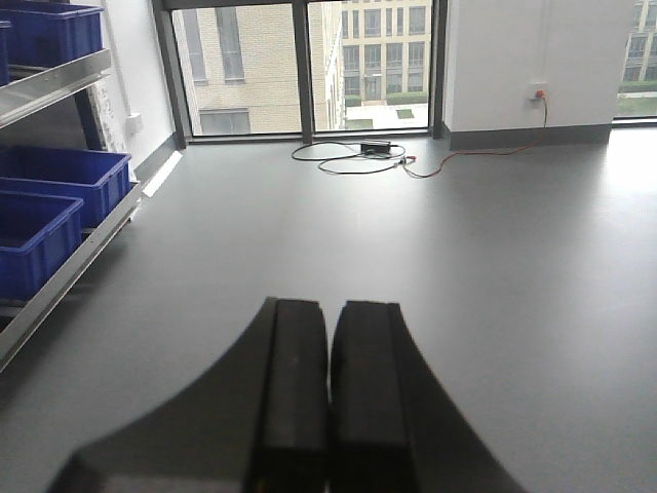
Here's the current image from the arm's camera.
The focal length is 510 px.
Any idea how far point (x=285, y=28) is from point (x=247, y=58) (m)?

0.31 m.

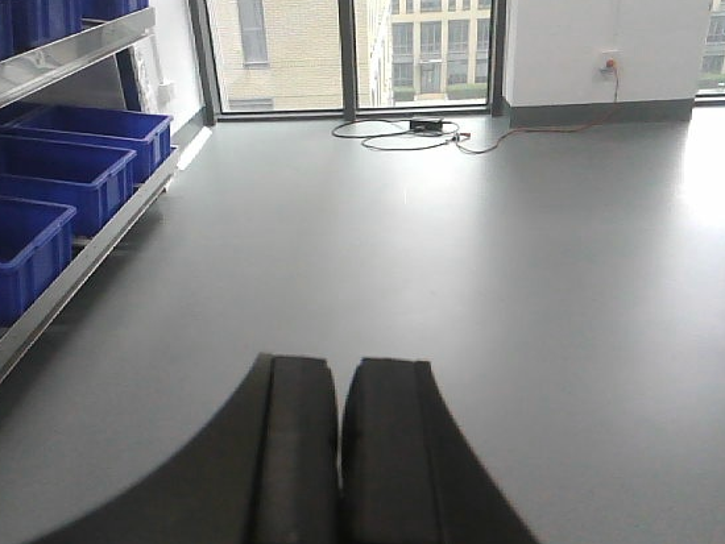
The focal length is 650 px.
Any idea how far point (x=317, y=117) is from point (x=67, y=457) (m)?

2.78 m.

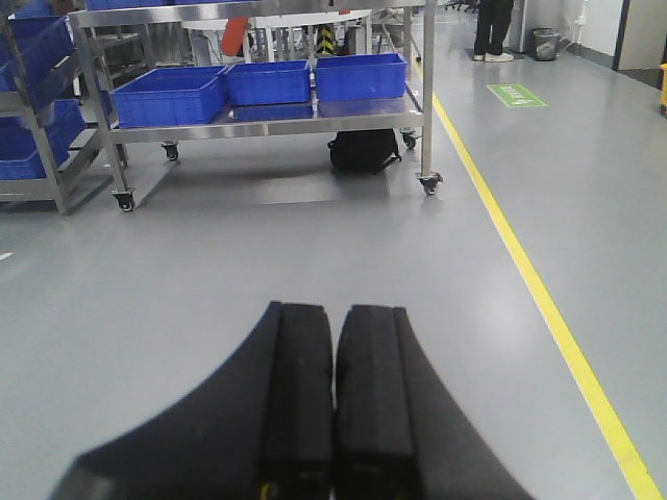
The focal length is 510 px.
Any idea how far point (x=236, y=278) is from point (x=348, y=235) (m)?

0.50 m.

